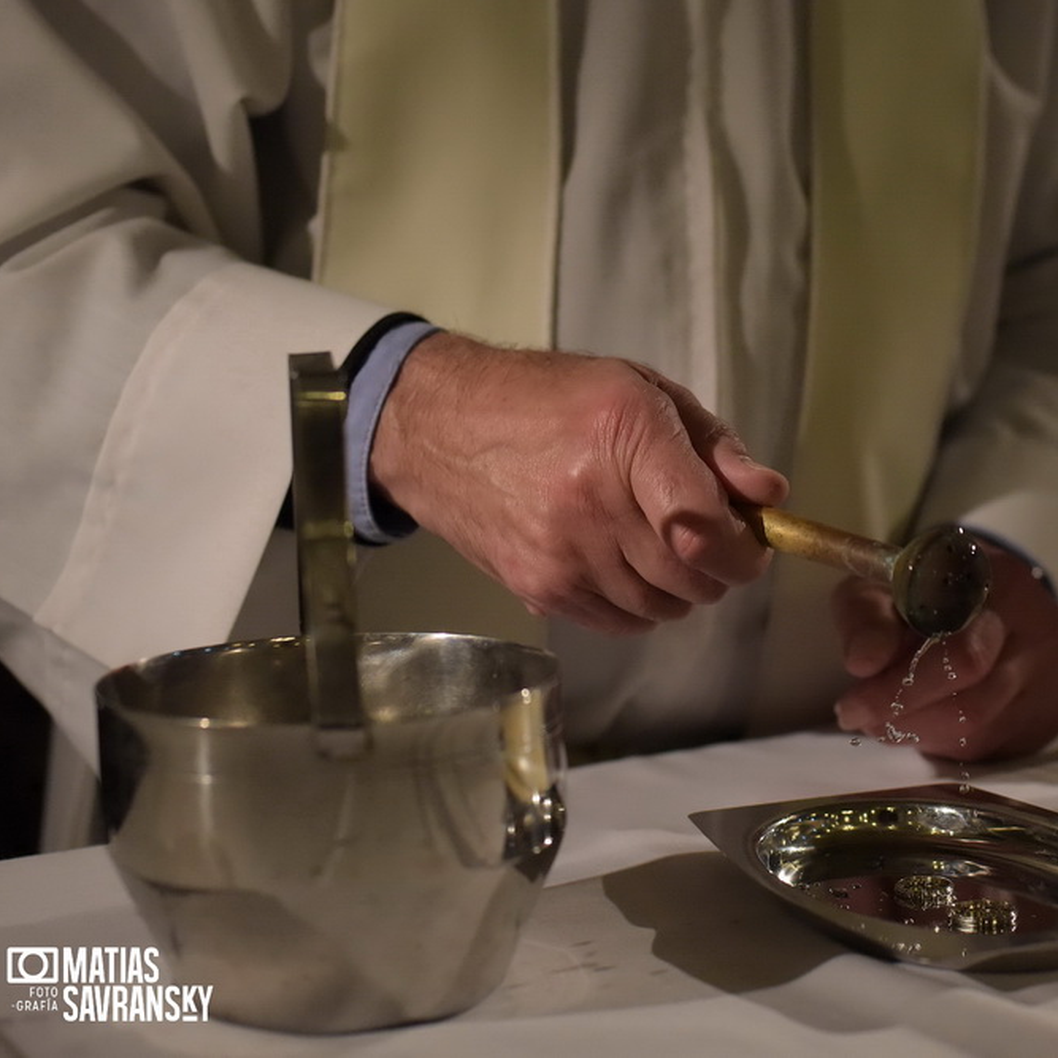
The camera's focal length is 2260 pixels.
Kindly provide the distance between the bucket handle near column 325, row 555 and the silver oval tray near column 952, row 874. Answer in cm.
About 28.9 cm apart.
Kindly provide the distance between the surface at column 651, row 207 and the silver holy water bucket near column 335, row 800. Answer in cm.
About 49.9 cm apart.
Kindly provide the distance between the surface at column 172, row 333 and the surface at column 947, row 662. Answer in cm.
About 37.1 cm apart.
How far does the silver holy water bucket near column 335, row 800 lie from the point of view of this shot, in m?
About 0.656 m.
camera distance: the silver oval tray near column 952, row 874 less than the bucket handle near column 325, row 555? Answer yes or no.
no
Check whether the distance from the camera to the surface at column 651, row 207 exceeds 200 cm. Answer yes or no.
no
